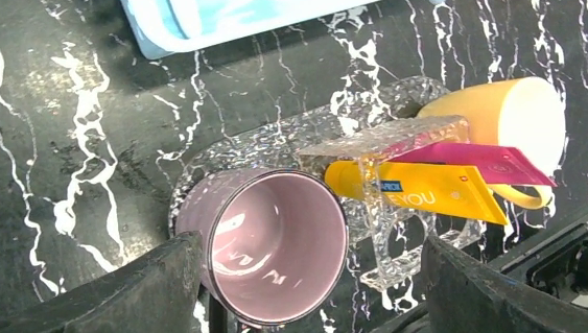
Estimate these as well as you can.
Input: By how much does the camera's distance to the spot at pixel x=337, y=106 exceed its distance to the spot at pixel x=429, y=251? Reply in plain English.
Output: Around 23.8 centimetres deeper.
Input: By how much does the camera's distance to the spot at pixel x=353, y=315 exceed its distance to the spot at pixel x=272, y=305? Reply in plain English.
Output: Around 12.2 centimetres deeper.
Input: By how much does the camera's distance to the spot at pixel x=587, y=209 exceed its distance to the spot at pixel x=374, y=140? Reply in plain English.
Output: Around 23.5 centimetres deeper.
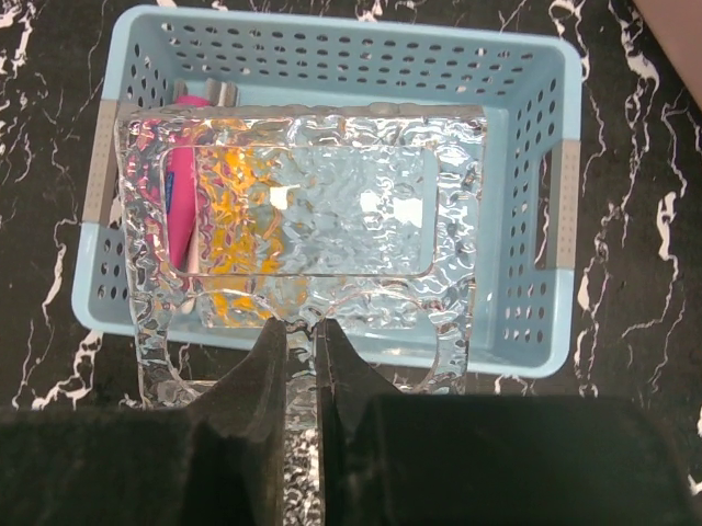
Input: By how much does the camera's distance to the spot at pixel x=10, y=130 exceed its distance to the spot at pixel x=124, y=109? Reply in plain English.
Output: Around 6.8 centimetres deeper.
